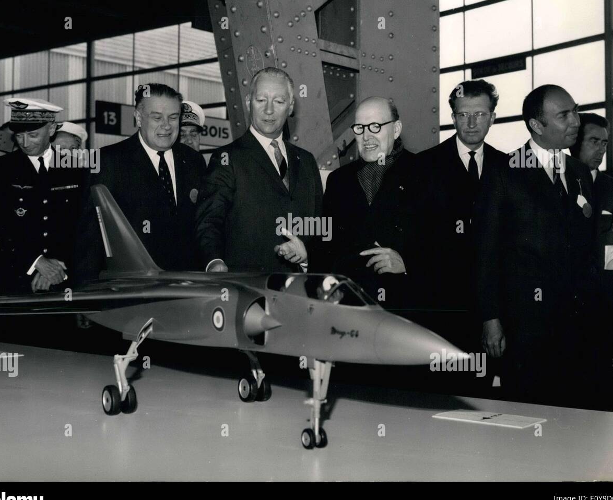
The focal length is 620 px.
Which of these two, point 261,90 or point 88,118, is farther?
point 88,118

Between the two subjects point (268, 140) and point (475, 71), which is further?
point (475, 71)

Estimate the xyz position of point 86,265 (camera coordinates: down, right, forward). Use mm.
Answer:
(89, -1277, 3590)

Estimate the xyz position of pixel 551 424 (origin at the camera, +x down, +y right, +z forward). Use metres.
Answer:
(0.86, 1.21, 3.06)

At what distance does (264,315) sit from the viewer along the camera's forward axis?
8.84ft

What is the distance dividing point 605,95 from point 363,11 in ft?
4.83

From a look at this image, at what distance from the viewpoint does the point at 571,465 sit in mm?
2643

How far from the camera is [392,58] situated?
148 inches

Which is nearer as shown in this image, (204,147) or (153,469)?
(153,469)

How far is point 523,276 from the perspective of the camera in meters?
3.45

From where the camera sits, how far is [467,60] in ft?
13.8

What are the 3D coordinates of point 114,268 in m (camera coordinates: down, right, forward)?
(0.10, -1.07, 3.45)

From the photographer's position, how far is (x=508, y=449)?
9.08ft

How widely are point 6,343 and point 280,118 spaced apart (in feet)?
10.7

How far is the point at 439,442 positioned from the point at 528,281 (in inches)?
44.4

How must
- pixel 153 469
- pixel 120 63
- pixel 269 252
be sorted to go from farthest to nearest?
pixel 120 63
pixel 269 252
pixel 153 469

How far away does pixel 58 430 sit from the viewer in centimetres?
310

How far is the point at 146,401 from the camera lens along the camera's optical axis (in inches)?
135

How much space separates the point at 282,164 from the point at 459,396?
1681 mm

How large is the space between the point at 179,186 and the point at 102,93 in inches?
52.9

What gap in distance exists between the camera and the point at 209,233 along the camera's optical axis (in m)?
3.08

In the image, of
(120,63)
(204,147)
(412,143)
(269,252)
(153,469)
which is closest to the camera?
(153,469)

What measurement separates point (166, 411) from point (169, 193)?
3.81ft
